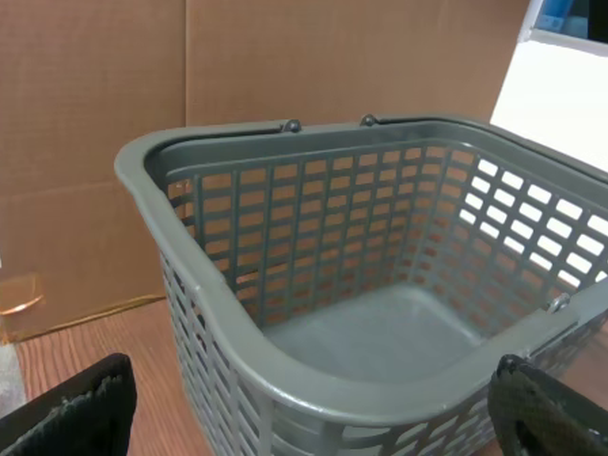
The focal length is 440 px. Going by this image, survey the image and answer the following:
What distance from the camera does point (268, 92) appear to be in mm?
522

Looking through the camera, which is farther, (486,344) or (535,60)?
(535,60)

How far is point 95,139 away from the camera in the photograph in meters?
0.438

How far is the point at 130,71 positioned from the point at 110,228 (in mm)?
175

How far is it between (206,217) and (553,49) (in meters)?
0.667

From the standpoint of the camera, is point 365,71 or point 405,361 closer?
point 405,361

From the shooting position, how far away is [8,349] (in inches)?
19.50

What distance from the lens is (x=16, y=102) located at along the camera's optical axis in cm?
38.5

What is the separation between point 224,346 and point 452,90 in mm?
661

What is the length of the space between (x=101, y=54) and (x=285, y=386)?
0.368m

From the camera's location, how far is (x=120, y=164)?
0.299 m

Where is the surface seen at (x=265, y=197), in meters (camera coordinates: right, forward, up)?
(-0.037, 0.427, 0.030)

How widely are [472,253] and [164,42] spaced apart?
423 mm

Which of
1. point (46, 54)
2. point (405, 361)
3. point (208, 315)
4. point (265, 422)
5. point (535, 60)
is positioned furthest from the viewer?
point (535, 60)

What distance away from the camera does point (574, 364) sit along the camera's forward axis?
0.594 metres

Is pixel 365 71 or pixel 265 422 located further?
pixel 365 71

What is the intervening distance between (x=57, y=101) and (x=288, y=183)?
0.225 m

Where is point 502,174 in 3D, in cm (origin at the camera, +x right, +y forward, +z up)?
(22.8, 50.1, 6.2)

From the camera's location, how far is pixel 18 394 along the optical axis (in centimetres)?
48.1

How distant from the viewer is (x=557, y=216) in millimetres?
459

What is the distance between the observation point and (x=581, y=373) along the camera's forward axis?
1.905ft

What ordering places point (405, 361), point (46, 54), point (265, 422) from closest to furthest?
1. point (265, 422)
2. point (46, 54)
3. point (405, 361)

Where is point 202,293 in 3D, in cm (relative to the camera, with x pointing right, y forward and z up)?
(-4.6, 20.3, -3.0)
